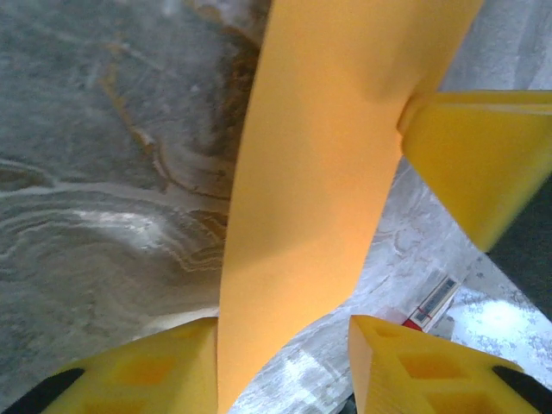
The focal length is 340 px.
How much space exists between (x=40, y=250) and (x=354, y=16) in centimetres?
8.3

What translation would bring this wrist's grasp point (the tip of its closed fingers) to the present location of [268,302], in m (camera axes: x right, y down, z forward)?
(-0.006, 0.000, 0.032)

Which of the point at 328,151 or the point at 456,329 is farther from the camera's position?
the point at 456,329

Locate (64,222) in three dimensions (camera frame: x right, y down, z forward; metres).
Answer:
(-0.039, 0.003, 0.061)

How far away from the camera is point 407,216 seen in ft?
0.64

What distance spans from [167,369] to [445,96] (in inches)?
4.78

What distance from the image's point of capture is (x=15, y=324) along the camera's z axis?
0.210 feet

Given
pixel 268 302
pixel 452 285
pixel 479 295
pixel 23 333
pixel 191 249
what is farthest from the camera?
pixel 479 295

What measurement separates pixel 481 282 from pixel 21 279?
2.478 feet

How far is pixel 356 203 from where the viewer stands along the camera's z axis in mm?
134

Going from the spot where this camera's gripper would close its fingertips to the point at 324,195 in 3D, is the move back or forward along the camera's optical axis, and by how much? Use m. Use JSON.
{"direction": "forward", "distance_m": 0.019}

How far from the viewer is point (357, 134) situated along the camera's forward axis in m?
0.11

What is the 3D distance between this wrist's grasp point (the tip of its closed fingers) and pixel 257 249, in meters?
0.03

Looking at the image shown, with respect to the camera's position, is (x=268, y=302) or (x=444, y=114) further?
(x=268, y=302)

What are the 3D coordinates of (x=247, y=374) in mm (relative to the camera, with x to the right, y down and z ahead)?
(-15, 74, 148)

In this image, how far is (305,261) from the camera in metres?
0.13

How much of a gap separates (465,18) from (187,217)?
0.399 feet

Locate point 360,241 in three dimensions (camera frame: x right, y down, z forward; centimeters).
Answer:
(3.8, 1.6, 15.9)

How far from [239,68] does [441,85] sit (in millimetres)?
104

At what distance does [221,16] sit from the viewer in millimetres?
61

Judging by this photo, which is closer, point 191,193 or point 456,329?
point 191,193

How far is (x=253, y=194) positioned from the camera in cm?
8.9

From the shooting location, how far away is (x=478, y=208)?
3.22 inches

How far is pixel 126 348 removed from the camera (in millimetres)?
71

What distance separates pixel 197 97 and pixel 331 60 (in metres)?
0.04

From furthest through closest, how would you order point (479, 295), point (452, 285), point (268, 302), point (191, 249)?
point (479, 295) > point (452, 285) > point (268, 302) > point (191, 249)

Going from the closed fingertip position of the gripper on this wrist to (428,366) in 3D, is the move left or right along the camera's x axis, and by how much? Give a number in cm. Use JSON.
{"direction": "right", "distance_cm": 3.0}
